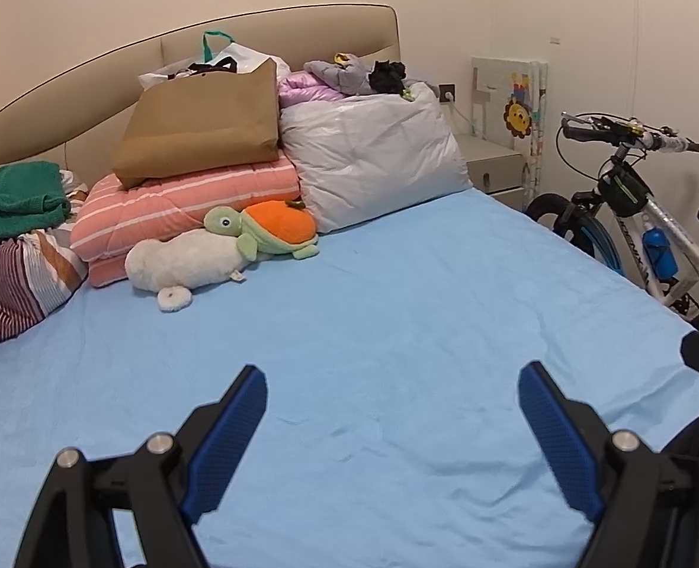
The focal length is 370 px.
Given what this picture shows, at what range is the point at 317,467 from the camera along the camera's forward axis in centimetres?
39.8

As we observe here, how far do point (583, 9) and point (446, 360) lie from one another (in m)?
1.397

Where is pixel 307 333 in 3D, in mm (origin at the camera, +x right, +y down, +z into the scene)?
(-71, 82, 596)

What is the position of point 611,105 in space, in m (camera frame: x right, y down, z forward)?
(0.943, -0.660, 0.958)

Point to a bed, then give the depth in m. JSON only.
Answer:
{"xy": [390, 300], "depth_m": 0.644}

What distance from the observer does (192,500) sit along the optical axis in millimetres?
67

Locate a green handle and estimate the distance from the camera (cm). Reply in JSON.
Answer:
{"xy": [206, 48], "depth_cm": 93.2}

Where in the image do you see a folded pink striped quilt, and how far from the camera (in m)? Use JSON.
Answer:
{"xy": [177, 205], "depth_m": 0.763}

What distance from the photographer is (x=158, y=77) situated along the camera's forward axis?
923mm

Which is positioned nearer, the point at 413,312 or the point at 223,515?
the point at 223,515

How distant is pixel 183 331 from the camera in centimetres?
62.8

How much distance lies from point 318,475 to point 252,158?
68.9 cm

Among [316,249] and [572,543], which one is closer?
[572,543]

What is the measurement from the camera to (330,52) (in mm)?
1131

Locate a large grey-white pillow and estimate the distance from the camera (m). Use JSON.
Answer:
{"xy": [378, 158], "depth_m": 0.840}

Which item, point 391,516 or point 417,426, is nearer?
point 391,516

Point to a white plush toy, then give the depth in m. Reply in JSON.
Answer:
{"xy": [183, 265], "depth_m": 0.693}

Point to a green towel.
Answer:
(11, 205)

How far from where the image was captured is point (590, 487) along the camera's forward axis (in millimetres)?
60

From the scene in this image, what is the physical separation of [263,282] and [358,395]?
1.143 ft

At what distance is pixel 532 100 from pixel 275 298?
131.1 cm

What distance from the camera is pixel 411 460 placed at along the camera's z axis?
0.391 meters

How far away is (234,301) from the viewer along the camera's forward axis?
69.0cm
